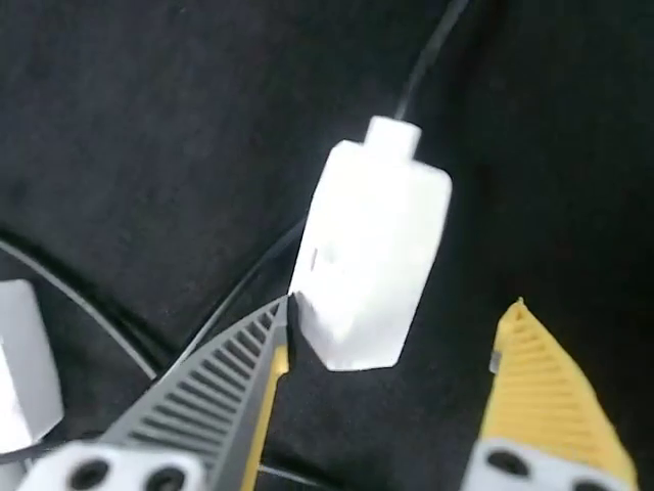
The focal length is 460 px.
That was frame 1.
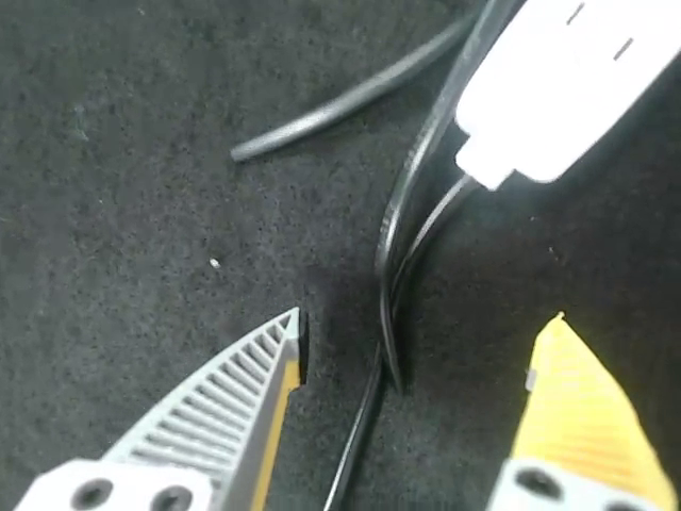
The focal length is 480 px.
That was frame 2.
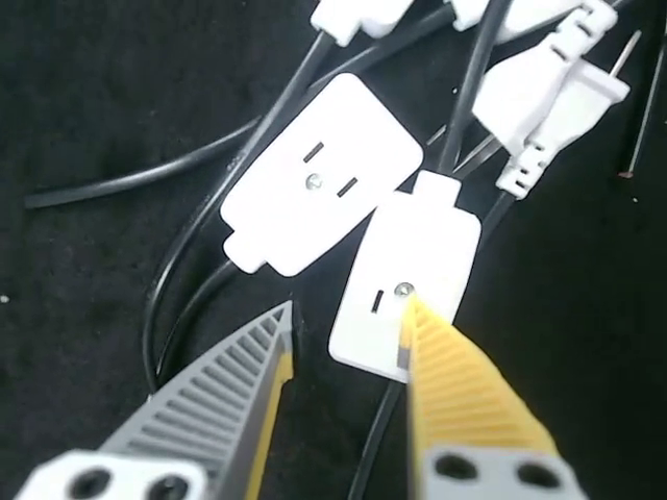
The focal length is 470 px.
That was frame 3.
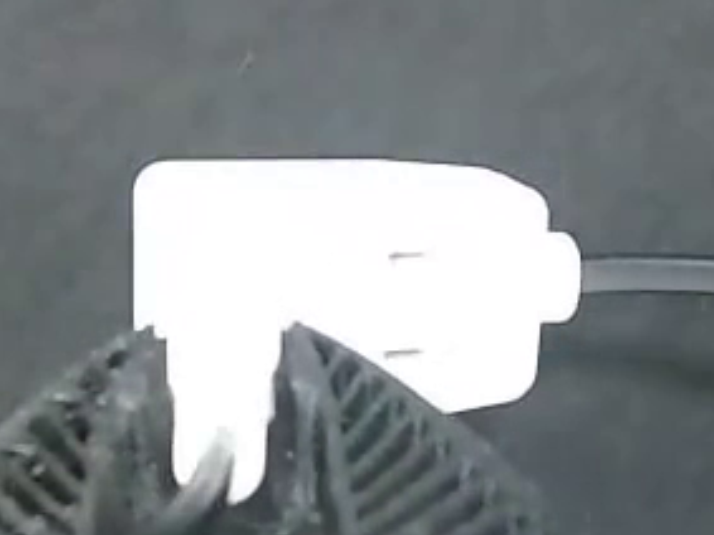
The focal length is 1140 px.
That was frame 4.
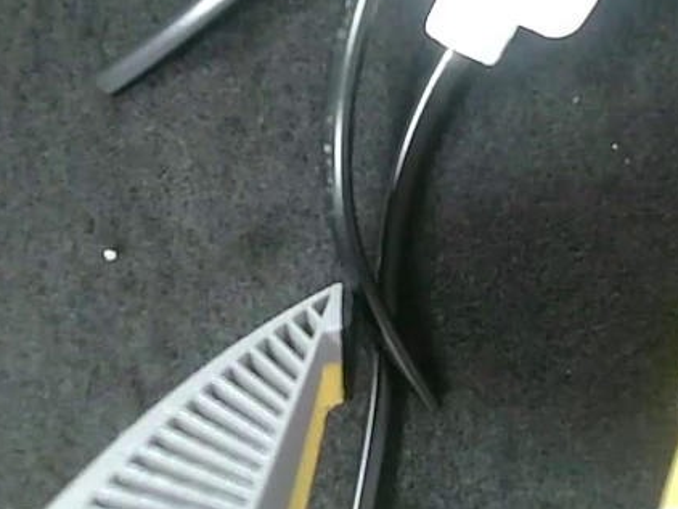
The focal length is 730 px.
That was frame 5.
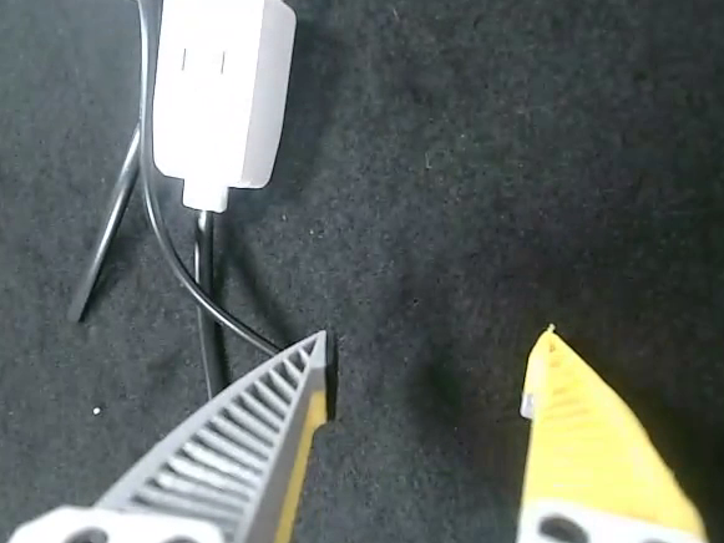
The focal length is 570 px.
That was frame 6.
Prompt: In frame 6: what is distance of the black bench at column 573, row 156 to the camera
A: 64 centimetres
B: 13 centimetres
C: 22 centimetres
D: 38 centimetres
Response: B

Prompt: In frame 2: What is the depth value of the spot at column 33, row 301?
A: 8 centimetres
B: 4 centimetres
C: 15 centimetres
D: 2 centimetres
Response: C

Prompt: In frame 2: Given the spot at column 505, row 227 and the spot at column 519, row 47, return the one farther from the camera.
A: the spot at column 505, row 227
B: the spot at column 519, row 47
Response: A

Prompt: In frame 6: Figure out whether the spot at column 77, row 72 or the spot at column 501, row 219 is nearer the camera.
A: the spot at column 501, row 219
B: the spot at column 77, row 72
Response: A

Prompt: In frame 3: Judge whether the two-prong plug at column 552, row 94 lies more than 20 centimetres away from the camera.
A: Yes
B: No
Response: B

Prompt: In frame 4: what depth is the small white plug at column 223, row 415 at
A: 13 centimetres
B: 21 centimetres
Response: A

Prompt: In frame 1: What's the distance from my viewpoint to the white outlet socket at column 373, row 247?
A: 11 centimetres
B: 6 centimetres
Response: A

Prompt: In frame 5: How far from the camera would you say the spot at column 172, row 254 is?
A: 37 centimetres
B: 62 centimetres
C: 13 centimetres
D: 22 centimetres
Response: C

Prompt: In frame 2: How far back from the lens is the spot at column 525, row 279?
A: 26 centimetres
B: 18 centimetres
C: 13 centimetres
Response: C

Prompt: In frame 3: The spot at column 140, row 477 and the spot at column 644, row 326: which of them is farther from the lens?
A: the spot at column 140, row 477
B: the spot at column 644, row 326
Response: B

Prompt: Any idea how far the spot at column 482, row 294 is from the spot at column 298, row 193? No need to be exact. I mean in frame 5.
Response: 4 centimetres

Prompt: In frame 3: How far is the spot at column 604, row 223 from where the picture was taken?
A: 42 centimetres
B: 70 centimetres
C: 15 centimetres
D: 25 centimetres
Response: C

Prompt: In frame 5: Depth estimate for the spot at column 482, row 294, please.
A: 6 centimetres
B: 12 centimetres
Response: B

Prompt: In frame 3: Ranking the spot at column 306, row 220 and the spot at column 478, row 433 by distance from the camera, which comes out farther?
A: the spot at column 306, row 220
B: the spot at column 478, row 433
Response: A

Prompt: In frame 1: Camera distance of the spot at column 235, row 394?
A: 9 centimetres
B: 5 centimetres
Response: A

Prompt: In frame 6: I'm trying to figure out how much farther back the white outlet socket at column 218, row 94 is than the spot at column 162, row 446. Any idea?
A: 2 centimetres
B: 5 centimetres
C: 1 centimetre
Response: B

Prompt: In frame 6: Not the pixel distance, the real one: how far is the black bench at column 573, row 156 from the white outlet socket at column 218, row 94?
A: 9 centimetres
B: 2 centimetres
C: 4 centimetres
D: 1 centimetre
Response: A

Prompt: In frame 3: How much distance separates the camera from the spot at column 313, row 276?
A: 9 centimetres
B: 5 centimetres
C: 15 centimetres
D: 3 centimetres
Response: C

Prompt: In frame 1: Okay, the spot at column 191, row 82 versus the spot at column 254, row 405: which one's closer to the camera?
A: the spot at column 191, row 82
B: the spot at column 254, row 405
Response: B

